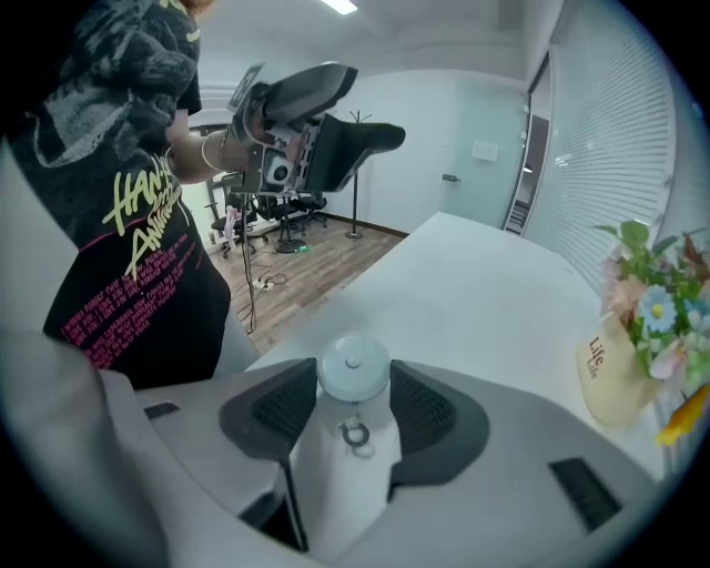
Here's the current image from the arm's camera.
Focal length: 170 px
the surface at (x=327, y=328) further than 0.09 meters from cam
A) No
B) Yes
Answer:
B
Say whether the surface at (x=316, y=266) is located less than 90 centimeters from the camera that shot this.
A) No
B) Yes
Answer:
A
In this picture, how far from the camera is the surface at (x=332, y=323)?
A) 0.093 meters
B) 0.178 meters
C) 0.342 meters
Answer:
B
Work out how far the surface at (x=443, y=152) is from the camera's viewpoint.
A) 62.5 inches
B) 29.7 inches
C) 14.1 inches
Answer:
A
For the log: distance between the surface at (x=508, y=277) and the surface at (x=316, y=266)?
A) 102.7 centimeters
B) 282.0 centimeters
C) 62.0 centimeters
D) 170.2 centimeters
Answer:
D
